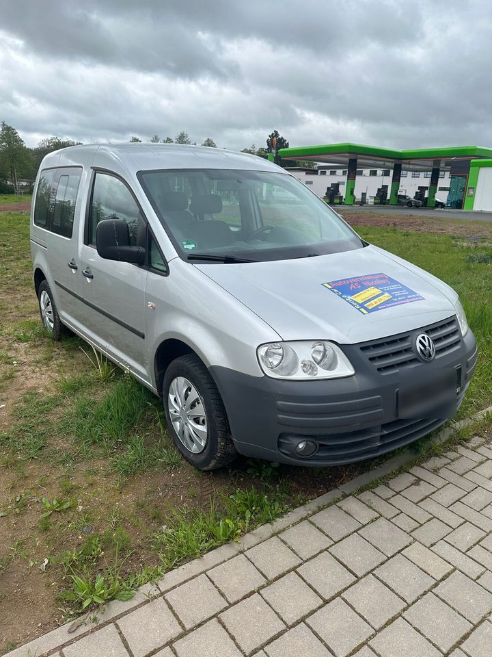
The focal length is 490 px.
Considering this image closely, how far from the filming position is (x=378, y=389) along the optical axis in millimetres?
2553

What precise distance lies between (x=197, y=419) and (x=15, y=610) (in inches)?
51.2

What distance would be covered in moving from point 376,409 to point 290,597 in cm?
99

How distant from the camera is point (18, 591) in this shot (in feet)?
7.55

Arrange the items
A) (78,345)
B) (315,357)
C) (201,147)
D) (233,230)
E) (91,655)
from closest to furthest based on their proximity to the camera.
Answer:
1. (91,655)
2. (315,357)
3. (233,230)
4. (201,147)
5. (78,345)

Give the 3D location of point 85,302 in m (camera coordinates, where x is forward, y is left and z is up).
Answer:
(4.31, 1.41, 0.23)

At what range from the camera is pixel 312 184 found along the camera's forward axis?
63719 mm

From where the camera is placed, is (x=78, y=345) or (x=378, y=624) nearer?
(x=378, y=624)

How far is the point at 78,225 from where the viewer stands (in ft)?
14.2

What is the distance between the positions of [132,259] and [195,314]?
76cm

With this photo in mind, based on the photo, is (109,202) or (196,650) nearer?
(196,650)

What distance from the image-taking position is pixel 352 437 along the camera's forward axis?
2.62m

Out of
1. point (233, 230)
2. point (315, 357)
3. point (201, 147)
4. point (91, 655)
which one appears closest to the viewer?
point (91, 655)

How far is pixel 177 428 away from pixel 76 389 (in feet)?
4.89

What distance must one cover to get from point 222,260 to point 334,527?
1.70 m

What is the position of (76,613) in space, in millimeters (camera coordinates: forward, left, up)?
(2160, 742, -1249)

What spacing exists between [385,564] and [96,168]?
3585 mm

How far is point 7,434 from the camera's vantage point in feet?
11.7

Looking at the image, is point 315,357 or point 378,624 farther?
point 315,357

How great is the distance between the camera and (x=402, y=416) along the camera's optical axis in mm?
2684

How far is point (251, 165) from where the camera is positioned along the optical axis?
427 cm

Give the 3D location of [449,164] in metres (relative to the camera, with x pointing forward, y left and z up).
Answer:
(45.81, -18.99, 15.23)

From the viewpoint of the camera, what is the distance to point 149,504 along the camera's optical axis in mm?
2869
